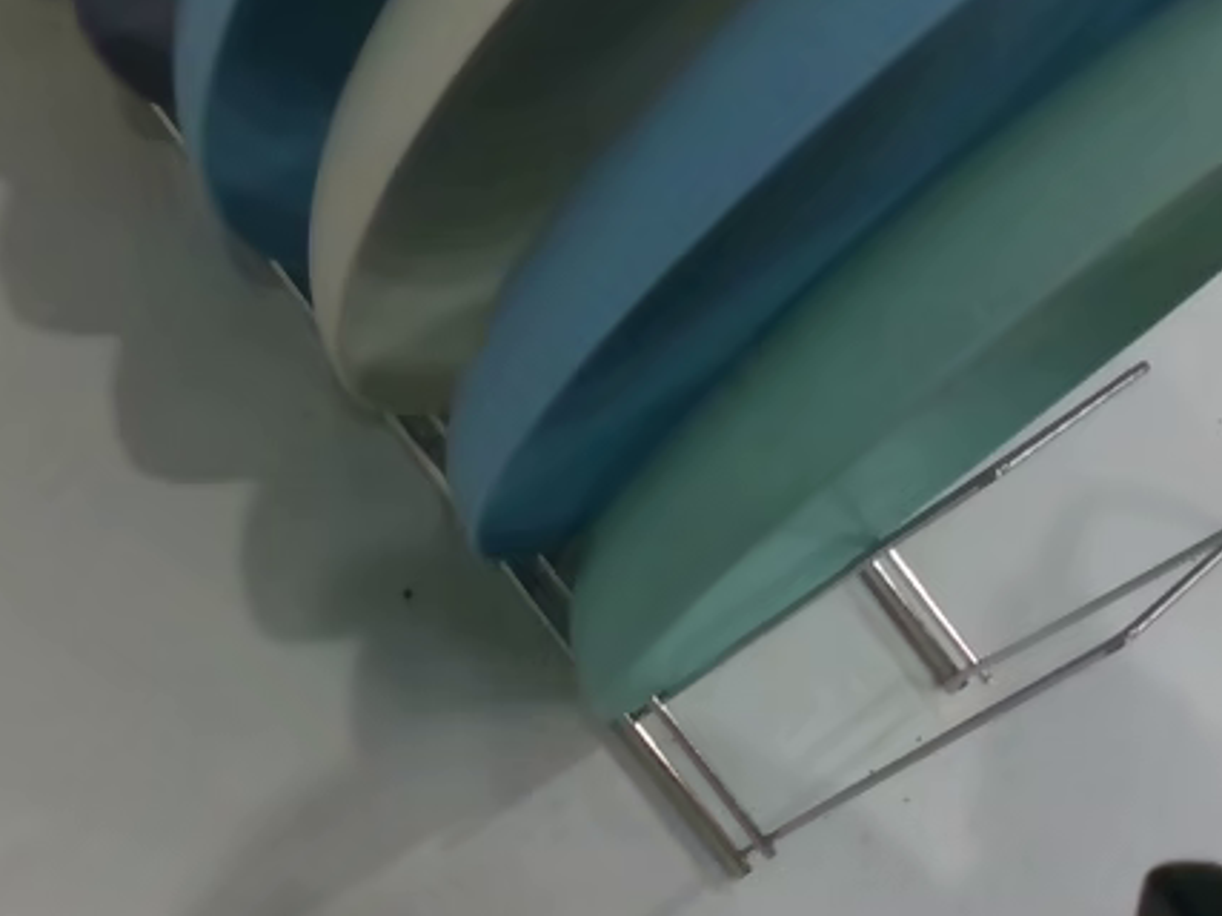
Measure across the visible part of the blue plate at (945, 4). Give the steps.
Physical size ~ 3.0 cm
Edges: (734, 22), (892, 210)
Size in pixels = sqrt((892 - 734)**2 + (210 - 22)**2) = 246 px
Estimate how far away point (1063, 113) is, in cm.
20.4
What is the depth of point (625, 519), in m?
0.25
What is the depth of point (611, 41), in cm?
24.4
